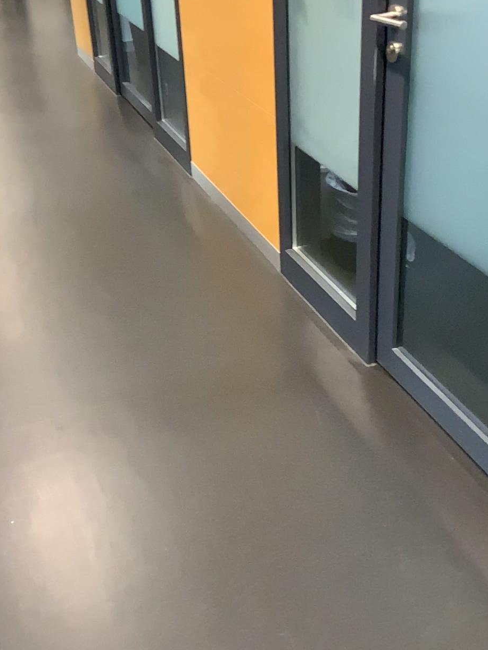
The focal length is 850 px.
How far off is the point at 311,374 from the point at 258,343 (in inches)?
9.3

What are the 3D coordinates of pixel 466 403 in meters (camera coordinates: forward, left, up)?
(2.31, -0.59, -0.20)

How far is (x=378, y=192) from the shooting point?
7.36 ft

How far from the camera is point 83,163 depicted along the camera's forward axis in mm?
4112

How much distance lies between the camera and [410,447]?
222cm

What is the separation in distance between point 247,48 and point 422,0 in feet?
3.35

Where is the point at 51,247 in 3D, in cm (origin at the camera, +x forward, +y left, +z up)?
(333, 77, 31)

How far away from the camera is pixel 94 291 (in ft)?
9.85

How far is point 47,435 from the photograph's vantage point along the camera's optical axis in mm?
2320

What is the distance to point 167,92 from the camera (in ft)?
13.0

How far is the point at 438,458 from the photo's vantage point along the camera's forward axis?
7.15 feet

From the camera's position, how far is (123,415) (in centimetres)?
239

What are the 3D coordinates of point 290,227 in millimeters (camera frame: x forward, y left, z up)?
(2972, -164, 343)

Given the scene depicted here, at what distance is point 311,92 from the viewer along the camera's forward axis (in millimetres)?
2497

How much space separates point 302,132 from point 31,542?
143 centimetres

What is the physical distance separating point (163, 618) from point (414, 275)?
161 cm

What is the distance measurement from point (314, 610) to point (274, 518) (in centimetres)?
28

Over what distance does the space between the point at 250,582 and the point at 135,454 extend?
523 mm
